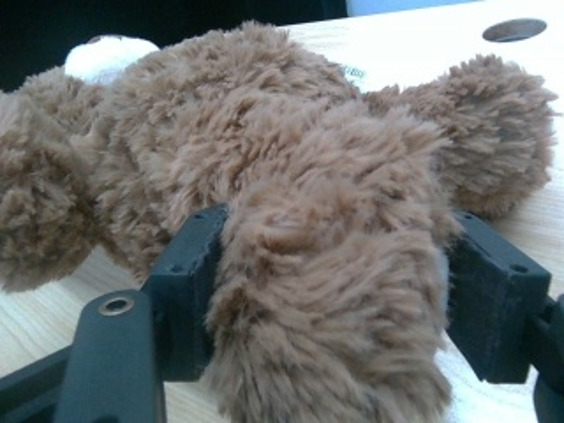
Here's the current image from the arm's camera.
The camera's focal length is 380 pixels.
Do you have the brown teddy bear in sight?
Yep.
